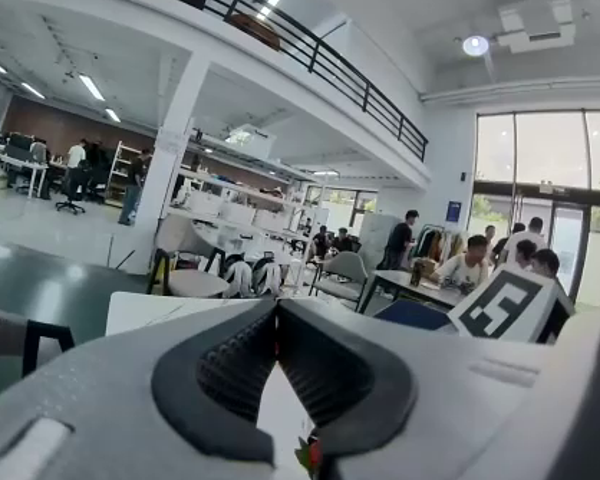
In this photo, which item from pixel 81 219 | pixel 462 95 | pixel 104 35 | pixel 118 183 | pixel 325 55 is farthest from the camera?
pixel 118 183

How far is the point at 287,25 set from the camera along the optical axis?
7.381ft

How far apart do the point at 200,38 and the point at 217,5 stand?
3.118ft

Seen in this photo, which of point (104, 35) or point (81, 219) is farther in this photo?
point (81, 219)

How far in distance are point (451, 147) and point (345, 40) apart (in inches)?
137.62

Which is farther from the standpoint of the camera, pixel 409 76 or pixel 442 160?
pixel 442 160

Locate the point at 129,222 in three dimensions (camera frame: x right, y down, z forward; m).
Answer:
(-3.854, -0.262, 4.108)

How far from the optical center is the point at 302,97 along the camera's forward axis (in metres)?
2.36

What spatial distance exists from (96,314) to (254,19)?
11.832 feet

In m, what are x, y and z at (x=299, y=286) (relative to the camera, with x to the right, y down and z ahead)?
(-0.007, 0.712, 3.335)

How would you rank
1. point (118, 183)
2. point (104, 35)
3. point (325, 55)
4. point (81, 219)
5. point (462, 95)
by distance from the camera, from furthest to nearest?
point (118, 183) → point (462, 95) → point (81, 219) → point (325, 55) → point (104, 35)

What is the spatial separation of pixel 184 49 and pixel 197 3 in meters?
0.93

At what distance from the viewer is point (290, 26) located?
2274 millimetres

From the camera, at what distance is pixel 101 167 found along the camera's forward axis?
157.63 inches

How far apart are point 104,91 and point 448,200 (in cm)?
800.8

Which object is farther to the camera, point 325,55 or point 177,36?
point 325,55

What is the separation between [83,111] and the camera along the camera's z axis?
3.21 metres

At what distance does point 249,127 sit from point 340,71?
6.316ft

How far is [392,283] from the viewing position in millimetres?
1672

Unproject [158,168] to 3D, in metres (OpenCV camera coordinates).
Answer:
(-1.321, -0.624, 1.698)

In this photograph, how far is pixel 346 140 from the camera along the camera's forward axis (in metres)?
3.14

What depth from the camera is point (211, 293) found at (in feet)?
4.13

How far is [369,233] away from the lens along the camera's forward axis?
5368 millimetres
